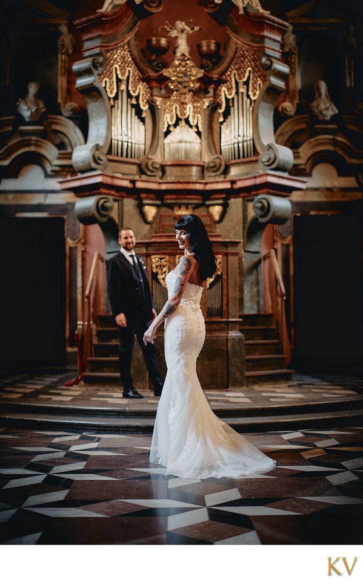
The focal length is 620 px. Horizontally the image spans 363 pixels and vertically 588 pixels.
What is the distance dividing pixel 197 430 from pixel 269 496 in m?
0.69

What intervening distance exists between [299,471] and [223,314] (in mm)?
3000

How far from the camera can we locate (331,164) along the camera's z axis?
9.42 metres

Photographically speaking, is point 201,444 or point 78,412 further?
point 78,412

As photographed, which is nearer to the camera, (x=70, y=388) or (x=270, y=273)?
(x=70, y=388)

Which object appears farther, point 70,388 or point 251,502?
point 70,388

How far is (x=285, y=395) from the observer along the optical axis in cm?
596

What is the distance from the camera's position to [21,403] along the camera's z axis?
5.50 meters

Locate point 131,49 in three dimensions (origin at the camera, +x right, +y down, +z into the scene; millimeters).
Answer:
(-658, -3205, 8156)

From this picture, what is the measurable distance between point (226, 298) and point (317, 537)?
4090 millimetres

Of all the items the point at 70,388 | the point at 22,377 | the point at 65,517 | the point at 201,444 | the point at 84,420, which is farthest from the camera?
the point at 22,377

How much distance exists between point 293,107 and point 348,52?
122 cm

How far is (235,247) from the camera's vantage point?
262 inches

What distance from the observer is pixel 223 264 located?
6484 mm

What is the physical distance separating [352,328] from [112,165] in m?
4.26

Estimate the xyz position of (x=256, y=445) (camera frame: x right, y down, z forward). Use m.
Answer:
(0.53, 1.06, 4.37)

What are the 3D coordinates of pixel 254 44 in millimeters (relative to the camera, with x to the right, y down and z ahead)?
(925, -3166, 7918)

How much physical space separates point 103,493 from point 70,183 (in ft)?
17.2

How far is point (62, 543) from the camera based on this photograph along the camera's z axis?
2436 millimetres

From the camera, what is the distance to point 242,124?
8.14m

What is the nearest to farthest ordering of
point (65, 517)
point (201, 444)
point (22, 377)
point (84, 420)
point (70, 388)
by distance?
point (65, 517) → point (201, 444) → point (84, 420) → point (70, 388) → point (22, 377)

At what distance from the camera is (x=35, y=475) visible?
11.6 feet

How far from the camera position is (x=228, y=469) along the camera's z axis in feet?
11.5
